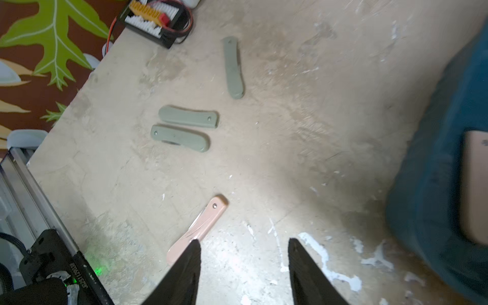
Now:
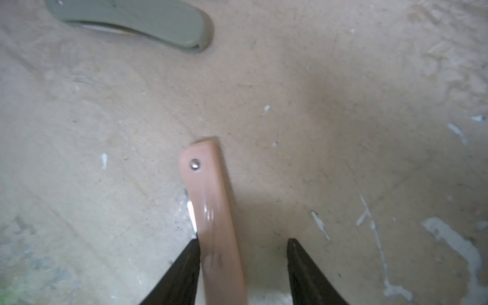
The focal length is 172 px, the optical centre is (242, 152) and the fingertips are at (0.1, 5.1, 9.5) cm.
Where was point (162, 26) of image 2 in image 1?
[190, 144]
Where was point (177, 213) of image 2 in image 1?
[190, 222]
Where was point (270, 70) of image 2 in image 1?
[233, 159]
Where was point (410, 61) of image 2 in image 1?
[292, 157]
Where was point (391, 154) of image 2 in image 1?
[284, 199]
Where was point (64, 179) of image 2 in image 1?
[147, 204]
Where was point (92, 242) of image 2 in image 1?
[154, 234]
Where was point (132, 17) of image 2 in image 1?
[180, 140]
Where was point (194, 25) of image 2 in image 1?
[202, 144]
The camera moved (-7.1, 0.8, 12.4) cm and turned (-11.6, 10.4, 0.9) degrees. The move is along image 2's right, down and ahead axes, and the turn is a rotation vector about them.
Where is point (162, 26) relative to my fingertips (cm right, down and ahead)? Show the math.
Match in image 1: (190, 144)
Lens distortion: small
With the camera's turn undone = (190, 144) rotated by (11.6, -10.4, -0.9) degrees = (151, 107)
Shift in y = 107 - 26 = 81 px
Pixels from centre = 107 - 152 = -45 px
Depth = (focal length * move down - pixels from centre * move ahead) / shift = (172 * 0.8 - (-45) * 12.4) / 81 = (137.6 - (-558)) / 81 = 695.6 / 81 = 8.6 cm
Right of the camera ~ -4.0 cm
Down from the camera ~ -5.9 cm
Offset = (right, down, depth) - fingertips = (-4.0, -5.9, 8.6) - (0.1, 5.1, 9.5) = (-4.1, -11.0, -0.9) cm
Between the fingers? no
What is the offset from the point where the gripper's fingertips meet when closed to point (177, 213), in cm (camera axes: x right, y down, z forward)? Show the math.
Match in image 1: (190, 222)
Lens distortion: small, but non-square pixels can throw off triangulation
Depth ~ 10.3 cm
Right of the camera ~ -3.9 cm
Down from the camera ~ 3.4 cm
Offset = (right, down, depth) - fingertips = (-3.9, 3.4, 10.3) - (0.1, 5.1, 9.5) = (-4.0, -1.7, 0.8) cm
Between the fingers? maybe
